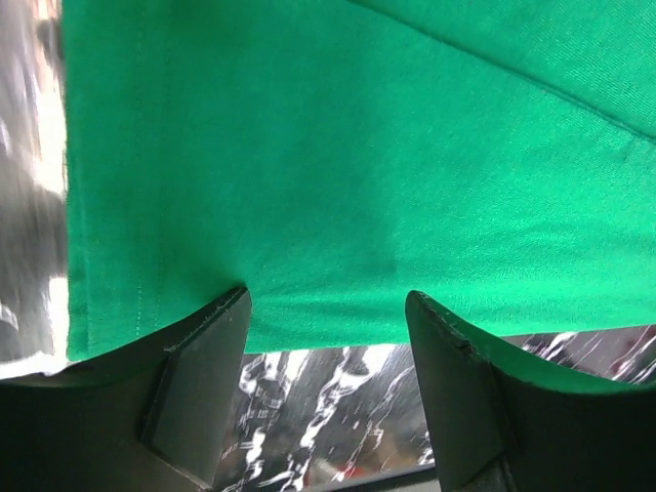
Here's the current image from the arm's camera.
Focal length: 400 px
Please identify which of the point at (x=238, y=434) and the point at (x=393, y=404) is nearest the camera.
The point at (x=238, y=434) is closest.

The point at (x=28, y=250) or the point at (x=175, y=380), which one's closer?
The point at (x=175, y=380) is closest.

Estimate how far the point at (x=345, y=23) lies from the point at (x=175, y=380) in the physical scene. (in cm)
They're about 9.9 centimetres apart.

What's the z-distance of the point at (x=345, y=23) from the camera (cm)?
10.7 centimetres, roughly.

